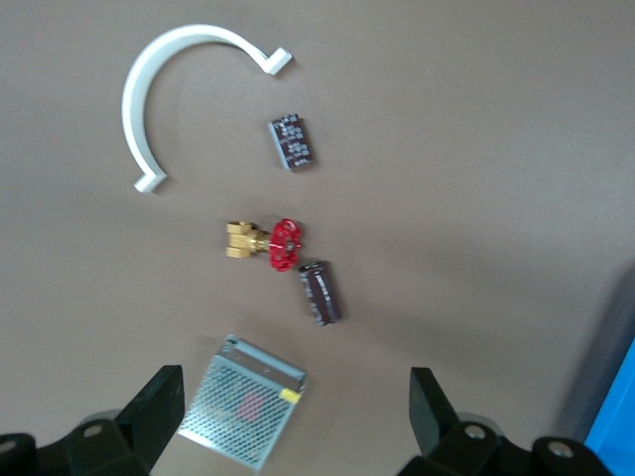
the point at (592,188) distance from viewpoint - 367 mm.
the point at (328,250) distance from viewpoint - 404 mm.
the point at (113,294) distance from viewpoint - 438 mm.
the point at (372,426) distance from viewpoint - 442 mm.
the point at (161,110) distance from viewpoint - 390 mm.
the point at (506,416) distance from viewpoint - 424 mm.
